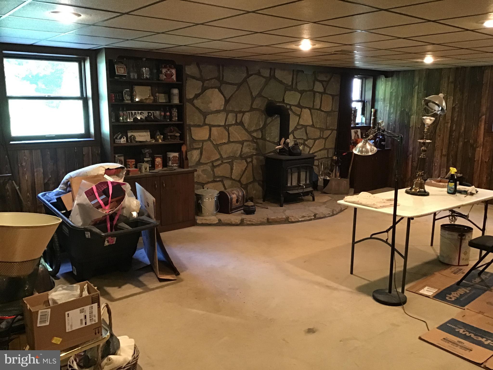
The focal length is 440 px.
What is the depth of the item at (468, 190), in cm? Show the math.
Endpoints: (456, 190), (478, 191)
Actual size ≈ 21.7 cm
Size in pixels = √((478 - 456)² + (191 - 190)²) = 22 px
Distance = focal length × actual size / size in pixels = 440 × 21.7 / 22 = 434.0 cm
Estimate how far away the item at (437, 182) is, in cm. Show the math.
Endpoints: (425, 180), (447, 184)
Actual size ≈ 24.5 cm
Size in pixels = √((447 - 425)² + (184 - 180)²) = 22 px
Distance = focal length × actual size / size in pixels = 440 × 24.5 / 22 = 490.0 cm
